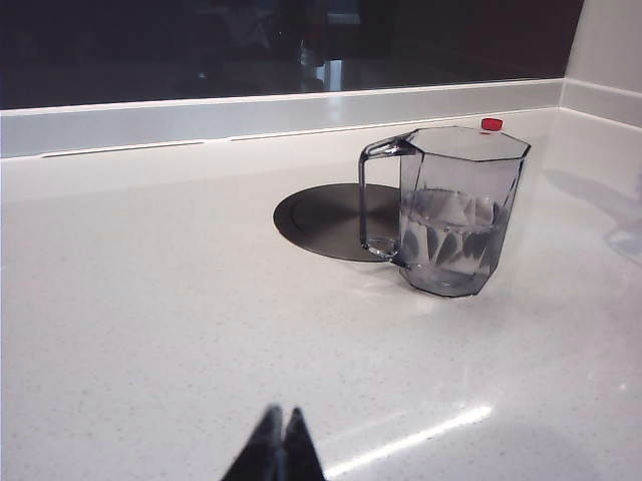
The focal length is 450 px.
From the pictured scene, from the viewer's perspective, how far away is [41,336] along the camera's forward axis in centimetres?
27.4

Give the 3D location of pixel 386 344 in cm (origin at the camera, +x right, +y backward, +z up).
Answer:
(3.5, -27.7, -6.3)

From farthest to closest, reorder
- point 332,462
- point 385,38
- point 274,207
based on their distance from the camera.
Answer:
1. point 385,38
2. point 274,207
3. point 332,462

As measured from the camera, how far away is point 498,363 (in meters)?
0.266

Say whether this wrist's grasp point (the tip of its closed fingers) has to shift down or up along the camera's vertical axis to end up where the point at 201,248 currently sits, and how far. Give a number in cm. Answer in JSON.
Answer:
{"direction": "up", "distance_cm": 3.3}

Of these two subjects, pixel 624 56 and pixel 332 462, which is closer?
pixel 332 462

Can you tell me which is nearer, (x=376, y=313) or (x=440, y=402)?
(x=440, y=402)

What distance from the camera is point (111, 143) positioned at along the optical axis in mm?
593

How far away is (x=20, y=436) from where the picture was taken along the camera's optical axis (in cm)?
21.2

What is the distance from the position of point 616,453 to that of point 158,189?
17.32 inches

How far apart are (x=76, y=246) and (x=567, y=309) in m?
0.375

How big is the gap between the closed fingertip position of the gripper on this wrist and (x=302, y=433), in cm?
13.6

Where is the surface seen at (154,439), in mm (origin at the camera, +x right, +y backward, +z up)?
(-81, -213, -92)

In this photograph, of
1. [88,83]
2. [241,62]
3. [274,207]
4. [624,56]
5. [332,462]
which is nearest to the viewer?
[332,462]

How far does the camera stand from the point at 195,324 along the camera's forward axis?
0.944 ft

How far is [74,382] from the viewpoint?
0.243m

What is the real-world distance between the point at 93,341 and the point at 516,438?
23.8 cm

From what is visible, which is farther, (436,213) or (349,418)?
(436,213)

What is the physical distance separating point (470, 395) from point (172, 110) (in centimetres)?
52.7

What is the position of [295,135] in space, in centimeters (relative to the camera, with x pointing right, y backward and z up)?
(-5.1, -67.9, 15.8)

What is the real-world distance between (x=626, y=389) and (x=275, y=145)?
500mm

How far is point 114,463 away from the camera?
0.663 feet

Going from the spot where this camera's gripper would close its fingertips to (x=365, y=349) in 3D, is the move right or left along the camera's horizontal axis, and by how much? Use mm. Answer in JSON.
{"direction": "right", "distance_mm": 31}

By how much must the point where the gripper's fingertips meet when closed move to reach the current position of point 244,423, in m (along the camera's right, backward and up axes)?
(-0.032, -0.128, -0.051)

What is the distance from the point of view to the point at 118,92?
58.8 centimetres

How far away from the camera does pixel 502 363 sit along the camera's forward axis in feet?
0.872

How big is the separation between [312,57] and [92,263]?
0.463 m
